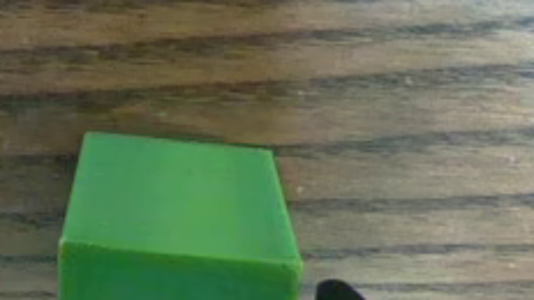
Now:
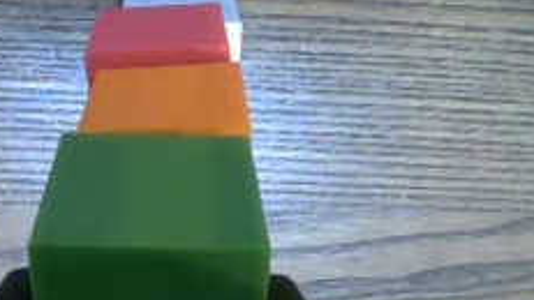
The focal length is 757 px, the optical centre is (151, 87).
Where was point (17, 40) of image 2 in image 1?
out of view
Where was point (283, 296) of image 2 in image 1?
on the gripper
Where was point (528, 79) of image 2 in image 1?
out of view
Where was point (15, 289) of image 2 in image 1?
on the gripper
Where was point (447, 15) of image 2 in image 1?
out of view
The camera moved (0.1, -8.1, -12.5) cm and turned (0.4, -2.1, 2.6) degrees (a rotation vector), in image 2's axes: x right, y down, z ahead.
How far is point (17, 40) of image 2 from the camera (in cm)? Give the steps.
In image 1: out of view, so can't triangulate
Depth by eye ~ 18.9 cm
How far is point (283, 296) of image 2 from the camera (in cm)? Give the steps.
In image 1: it moves with the camera, so can't triangulate
Depth by eye ~ 9.0 cm
